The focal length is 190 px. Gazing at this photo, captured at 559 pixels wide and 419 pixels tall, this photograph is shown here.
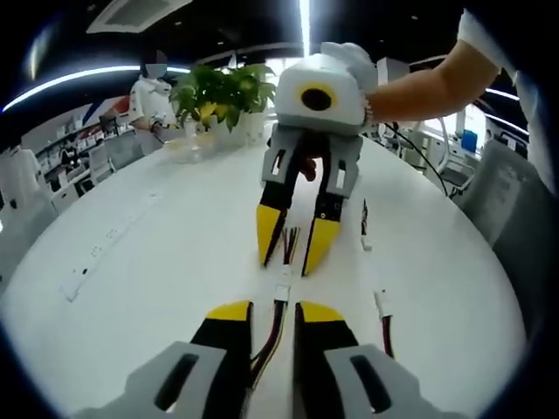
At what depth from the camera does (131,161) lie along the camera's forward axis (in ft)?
6.145

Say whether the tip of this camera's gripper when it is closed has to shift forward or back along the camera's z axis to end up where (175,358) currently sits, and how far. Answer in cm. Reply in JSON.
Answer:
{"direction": "back", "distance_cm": 8.1}

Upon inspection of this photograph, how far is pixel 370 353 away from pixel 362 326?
0.218 feet

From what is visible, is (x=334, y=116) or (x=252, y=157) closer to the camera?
(x=334, y=116)

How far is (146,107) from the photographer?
2.784ft

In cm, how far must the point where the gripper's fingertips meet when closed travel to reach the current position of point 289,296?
1.8

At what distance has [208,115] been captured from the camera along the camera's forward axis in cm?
42.1

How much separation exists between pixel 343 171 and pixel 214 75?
1.700 feet

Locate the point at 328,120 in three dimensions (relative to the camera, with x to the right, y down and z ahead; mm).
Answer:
(41, -78, 130)

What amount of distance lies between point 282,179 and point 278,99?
0.229 feet

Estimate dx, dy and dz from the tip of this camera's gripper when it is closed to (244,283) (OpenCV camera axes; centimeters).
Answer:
(-2.6, 0.5, 2.2)

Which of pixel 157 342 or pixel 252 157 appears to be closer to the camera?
pixel 157 342

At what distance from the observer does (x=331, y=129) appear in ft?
0.487

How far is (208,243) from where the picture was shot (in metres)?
0.189

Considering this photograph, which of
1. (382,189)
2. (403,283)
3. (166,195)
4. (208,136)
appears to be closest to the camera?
(403,283)

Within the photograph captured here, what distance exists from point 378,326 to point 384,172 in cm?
34.4

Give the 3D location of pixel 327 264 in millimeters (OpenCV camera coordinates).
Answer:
(44, 43, 158)

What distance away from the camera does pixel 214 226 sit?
21.5 cm

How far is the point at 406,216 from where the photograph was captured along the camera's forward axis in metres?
0.209

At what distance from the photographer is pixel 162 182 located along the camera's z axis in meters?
0.371

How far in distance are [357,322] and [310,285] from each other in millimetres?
50

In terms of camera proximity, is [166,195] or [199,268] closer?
[199,268]

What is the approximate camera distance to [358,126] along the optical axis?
0.128 meters

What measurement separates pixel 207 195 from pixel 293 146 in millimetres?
183

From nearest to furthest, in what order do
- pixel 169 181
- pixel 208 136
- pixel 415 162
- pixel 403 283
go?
pixel 403 283
pixel 169 181
pixel 208 136
pixel 415 162

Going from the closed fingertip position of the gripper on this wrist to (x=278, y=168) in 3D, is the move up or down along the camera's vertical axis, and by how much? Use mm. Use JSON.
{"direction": "up", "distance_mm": 95}

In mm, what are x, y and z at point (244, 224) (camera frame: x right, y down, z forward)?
(-40, 10, 215)
